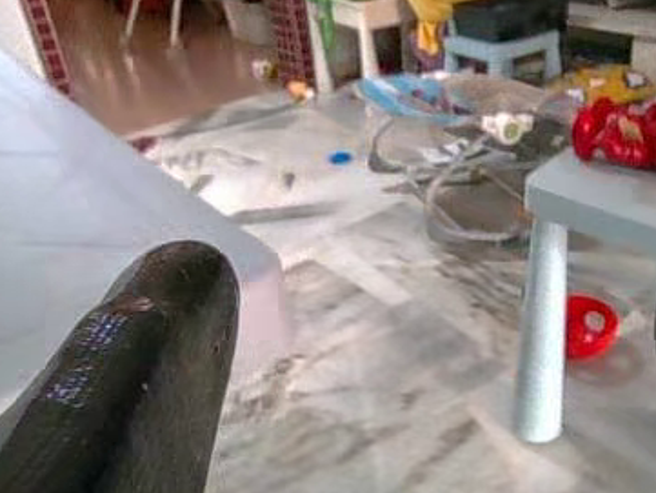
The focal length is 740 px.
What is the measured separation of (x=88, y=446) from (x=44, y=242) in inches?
13.94

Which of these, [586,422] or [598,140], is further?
[586,422]

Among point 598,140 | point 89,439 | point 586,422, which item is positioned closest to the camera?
point 89,439

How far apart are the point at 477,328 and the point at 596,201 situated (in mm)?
599

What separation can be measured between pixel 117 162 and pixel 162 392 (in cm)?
42.8

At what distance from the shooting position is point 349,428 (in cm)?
125.6

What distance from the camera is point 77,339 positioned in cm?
7.6

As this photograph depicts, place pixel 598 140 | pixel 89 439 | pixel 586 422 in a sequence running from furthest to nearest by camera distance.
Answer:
1. pixel 586 422
2. pixel 598 140
3. pixel 89 439

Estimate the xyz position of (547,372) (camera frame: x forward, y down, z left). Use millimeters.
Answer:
(1078, 187, -327)

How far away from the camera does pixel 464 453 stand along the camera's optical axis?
1.167m

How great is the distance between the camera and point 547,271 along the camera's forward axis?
0.990m

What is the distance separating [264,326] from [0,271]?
5.42 inches

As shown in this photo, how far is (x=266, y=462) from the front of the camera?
4.021ft

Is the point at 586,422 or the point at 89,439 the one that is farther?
the point at 586,422

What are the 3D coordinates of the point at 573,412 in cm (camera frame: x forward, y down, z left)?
(120.1, 27.5, -40.7)

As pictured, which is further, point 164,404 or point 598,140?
point 598,140

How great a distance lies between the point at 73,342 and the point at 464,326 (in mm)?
1402

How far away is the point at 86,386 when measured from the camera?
67 millimetres

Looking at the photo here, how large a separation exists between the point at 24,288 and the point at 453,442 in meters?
0.950

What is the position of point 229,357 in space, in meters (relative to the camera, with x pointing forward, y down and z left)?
(0.105, 0.015, 0.013)

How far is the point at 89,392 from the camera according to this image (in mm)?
67

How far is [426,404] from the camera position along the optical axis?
1271 mm

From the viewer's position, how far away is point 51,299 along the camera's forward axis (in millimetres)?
339
